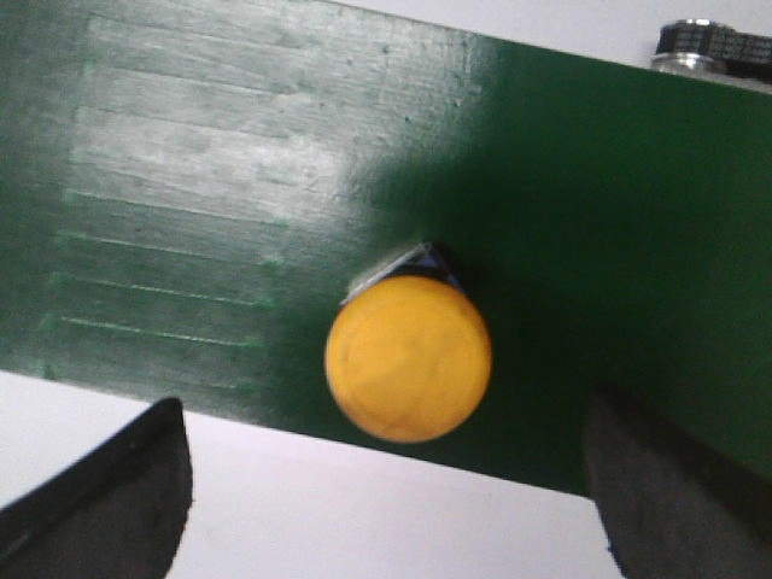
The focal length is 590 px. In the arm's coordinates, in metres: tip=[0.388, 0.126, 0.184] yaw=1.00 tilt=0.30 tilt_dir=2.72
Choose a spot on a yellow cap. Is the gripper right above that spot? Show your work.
Yellow cap: pixel (409, 357)
Going straight down, the gripper lands at: (399, 415)
Offset right in the picture ≈ 0.002 m
Offset up in the picture ≈ 0.013 m
Picture right, in the arm's axes = (cos(yaw), sin(yaw)) = (cos(1.00), sin(1.00)) = (0.540, 0.841)
Picture up, in the arm's axes = (-sin(yaw), cos(yaw)) = (-0.841, 0.540)
Move = offset right * picture right + offset up * picture up = 0.002 * (0.540, 0.841) + 0.013 * (-0.841, 0.540) = (-0.010, 0.009) m
Target = tip + move = (0.388, 0.126) + (-0.010, 0.009) = (0.378, 0.135) m
Distance to move = sqrt((-0.010)^2 + 0.009^2) = 0.013 m
Lined up (within 0.02 m)? 0.013 < 0.02, so yes
